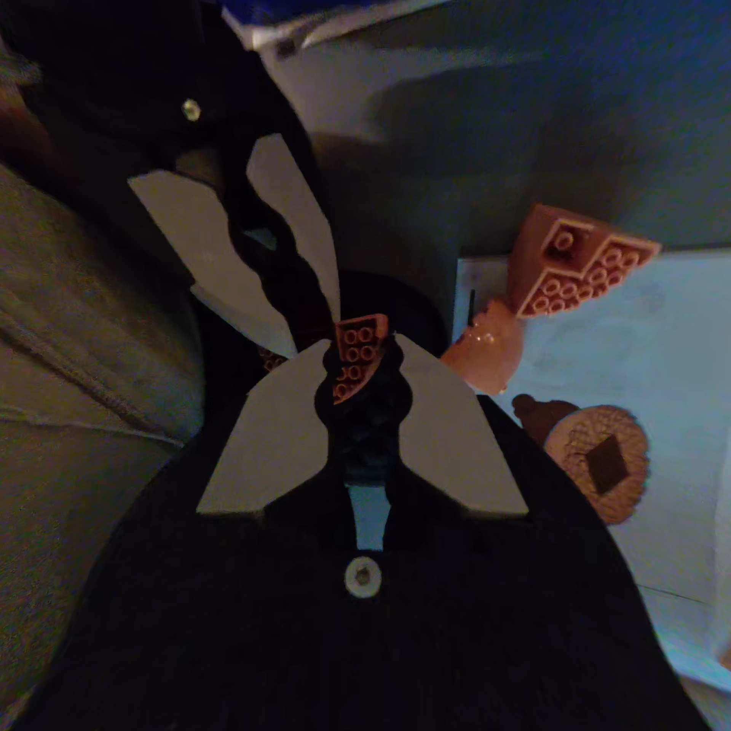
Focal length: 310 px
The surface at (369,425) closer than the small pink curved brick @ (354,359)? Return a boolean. false
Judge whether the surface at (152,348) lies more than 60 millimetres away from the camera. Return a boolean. true
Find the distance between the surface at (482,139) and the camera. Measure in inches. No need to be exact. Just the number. 6
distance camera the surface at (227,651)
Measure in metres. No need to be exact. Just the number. 0.04
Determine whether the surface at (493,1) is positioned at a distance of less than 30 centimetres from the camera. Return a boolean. true
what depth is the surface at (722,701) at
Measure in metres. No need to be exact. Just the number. 0.14
